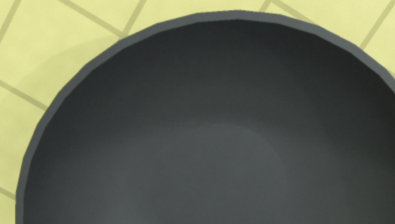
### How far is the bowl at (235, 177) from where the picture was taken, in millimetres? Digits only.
201

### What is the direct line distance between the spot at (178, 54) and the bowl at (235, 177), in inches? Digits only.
2.6

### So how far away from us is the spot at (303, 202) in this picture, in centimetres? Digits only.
20.4

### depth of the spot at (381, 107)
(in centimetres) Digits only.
16.9

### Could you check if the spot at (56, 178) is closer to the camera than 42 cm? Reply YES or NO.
YES

